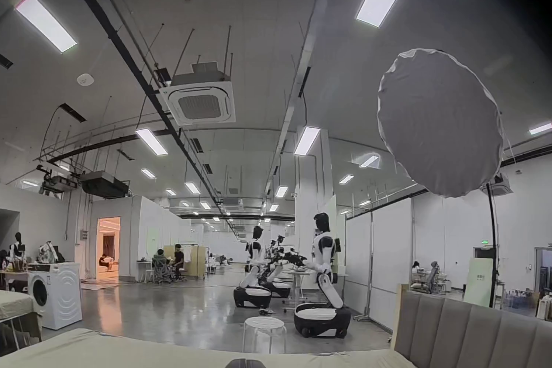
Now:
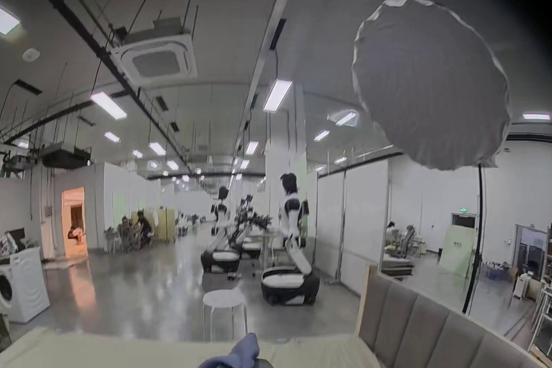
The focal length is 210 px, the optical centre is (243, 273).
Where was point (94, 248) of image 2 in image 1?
[126, 276]
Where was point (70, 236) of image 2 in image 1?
[101, 262]
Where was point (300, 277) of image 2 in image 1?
[332, 311]
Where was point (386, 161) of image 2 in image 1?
[409, 200]
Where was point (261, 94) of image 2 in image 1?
[289, 140]
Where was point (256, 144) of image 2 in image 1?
[285, 187]
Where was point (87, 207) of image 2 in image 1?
[122, 236]
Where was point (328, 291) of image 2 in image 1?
[358, 326]
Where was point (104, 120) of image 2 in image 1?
[144, 156]
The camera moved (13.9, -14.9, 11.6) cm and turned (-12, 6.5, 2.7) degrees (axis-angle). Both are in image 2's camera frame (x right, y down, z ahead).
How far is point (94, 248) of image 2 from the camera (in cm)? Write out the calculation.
Same point in image 1: (126, 276)
Lens distortion: too large to triangulate
Estimated depth ≈ 619.0 cm
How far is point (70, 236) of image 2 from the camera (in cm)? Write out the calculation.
Same point in image 1: (101, 262)
Lens distortion: too large to triangulate
Estimated depth ≈ 596.0 cm
